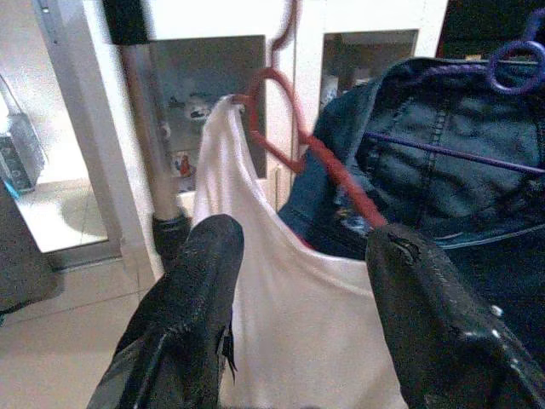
Question: From this vantage point, how far off is pixel 226,233 in m? Just the number.
Answer: 0.088

Question: From this vantage point, how far off is pixel 209,302 in m? Just the number.
Answer: 0.066

Question: From this vantage point, how far off is pixel 405,20 in m? Just the number.
Answer: 0.780

Question: From this vantage point, how far off is pixel 443,88 in m? Just the number.
Answer: 0.311

